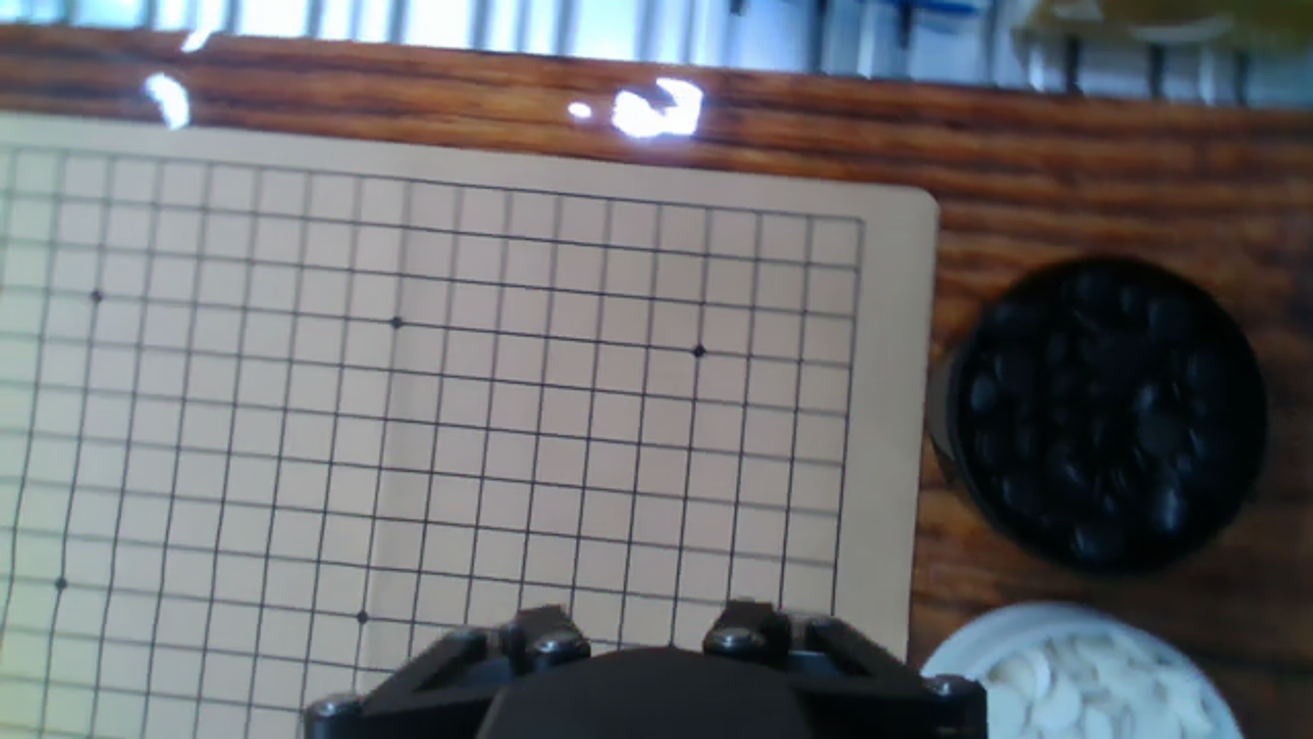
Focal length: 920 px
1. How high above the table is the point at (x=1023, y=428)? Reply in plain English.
It's 39 mm up.
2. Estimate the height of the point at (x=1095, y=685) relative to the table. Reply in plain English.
It's 40 mm up.
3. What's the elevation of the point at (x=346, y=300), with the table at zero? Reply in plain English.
It's 0 mm up.
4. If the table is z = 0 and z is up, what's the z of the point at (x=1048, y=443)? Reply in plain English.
Its height is 38 mm.
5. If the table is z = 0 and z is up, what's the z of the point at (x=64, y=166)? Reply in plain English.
It's 0 mm up.
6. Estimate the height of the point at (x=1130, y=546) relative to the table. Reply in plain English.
Its height is 39 mm.
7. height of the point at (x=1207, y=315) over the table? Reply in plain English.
It's 42 mm up.
